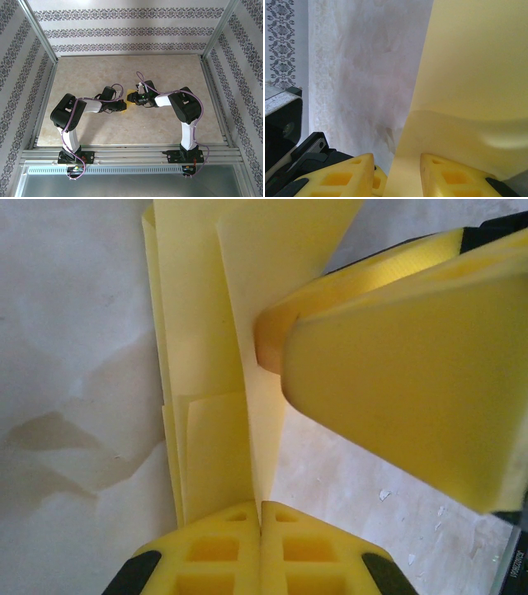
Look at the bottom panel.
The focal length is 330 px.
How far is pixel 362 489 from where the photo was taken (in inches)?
5.62

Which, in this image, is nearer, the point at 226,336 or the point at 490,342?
the point at 490,342

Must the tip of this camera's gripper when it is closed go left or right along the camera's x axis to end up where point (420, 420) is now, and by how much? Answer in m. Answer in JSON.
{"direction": "right", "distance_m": 0.022}

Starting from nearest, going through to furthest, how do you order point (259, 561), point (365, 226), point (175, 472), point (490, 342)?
1. point (490, 342)
2. point (259, 561)
3. point (175, 472)
4. point (365, 226)

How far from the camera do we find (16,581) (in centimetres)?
6.1

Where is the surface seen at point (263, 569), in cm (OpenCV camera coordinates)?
(0.1, 3.1, 5.8)

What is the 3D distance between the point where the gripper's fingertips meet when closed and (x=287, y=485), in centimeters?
1.9

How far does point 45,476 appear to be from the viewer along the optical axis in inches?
2.49

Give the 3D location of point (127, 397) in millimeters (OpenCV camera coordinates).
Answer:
(-30, -1, 74)

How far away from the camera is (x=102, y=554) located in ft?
0.232

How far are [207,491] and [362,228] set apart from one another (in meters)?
0.124

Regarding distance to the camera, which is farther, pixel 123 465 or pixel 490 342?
pixel 123 465

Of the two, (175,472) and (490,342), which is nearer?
(490,342)

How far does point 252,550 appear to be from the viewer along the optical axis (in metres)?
0.064

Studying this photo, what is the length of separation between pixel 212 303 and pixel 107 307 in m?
0.028

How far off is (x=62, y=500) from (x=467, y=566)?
298 millimetres

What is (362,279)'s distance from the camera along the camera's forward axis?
83 millimetres

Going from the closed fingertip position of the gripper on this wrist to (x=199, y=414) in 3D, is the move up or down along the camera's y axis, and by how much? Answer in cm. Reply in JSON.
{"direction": "up", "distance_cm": 3.1}

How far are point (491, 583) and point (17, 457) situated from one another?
39.4 centimetres

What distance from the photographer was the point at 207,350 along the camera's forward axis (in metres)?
0.086

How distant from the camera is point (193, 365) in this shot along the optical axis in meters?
0.084

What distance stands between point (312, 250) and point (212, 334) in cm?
5.4

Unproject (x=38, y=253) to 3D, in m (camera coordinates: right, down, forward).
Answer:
(-0.042, -0.028, 0.061)

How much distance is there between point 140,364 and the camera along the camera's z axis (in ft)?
0.247

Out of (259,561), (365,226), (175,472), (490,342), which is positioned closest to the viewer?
(490,342)

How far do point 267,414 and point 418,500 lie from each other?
0.435ft

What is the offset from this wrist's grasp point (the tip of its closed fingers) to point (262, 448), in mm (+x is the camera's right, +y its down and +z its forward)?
(0, -19, 7)
